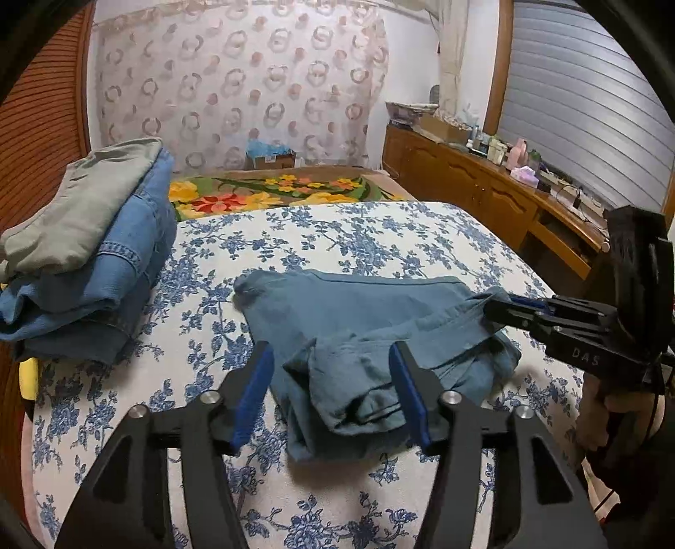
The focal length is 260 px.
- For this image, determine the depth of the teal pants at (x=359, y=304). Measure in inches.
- 10.0 in.
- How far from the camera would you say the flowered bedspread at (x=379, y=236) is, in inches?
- 15.0 in.
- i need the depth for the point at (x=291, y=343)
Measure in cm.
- 20.3 cm.
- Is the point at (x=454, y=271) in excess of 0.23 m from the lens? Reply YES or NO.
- YES.
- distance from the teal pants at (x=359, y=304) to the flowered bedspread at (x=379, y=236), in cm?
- 16.2 cm.
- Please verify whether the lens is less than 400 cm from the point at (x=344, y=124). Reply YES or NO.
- YES.
